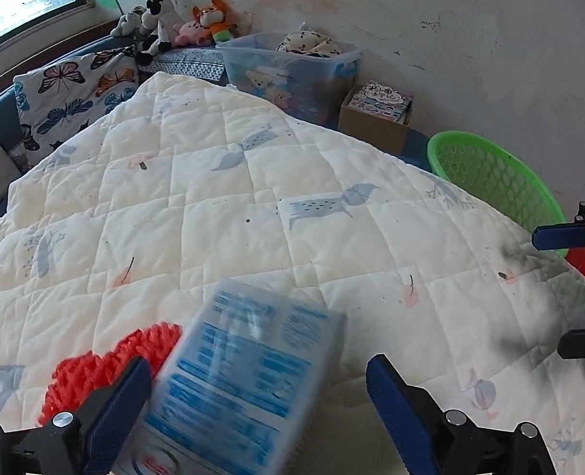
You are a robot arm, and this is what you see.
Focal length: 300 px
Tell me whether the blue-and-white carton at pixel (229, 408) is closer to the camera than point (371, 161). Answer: Yes.
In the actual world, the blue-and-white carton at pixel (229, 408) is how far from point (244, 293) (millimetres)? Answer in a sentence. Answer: From the blue-and-white carton at pixel (229, 408) to point (244, 293) it is 50 mm.
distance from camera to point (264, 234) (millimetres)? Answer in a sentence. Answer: From the viewpoint of this photo, point (264, 234) is 207 mm away.
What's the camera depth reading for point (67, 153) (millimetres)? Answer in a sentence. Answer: The camera is separated from point (67, 153) by 262 mm.
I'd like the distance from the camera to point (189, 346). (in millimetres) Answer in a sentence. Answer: In camera coordinates, point (189, 346) has a depth of 110 mm.
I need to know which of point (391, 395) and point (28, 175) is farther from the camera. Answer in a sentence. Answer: In terms of distance to the camera, between point (391, 395) and point (28, 175) the larger belongs to point (28, 175).
